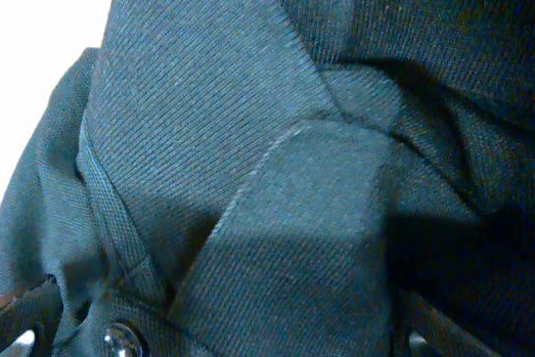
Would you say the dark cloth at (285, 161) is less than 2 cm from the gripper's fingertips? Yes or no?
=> no
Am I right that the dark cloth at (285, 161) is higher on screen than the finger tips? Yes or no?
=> yes
